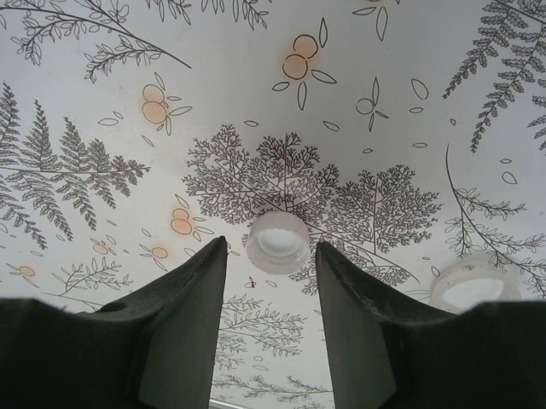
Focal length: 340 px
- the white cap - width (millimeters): 30
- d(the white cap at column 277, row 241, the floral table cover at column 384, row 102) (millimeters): 79
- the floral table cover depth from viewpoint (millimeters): 131
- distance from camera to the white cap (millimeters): 165
